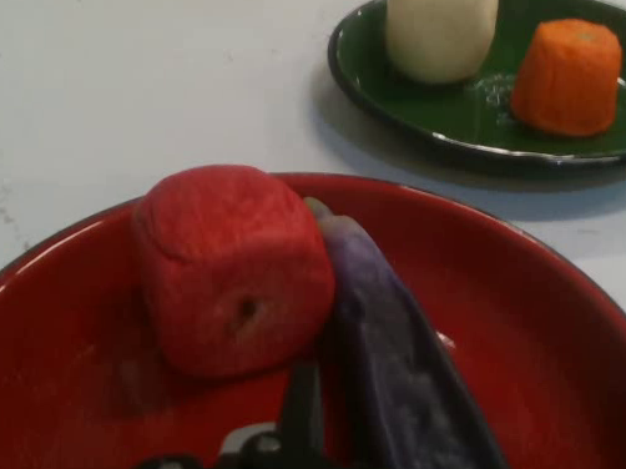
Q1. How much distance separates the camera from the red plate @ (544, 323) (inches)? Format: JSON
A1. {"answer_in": 11.3}

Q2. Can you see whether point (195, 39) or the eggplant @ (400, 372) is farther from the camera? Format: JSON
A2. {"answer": "point (195, 39)"}

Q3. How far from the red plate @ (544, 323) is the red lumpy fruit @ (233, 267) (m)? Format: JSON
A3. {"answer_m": 0.123}

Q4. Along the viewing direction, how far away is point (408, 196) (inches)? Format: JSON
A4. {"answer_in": 12.7}

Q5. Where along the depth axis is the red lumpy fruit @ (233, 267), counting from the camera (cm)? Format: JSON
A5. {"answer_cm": 25.2}

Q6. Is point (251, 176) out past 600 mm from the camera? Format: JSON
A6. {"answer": false}

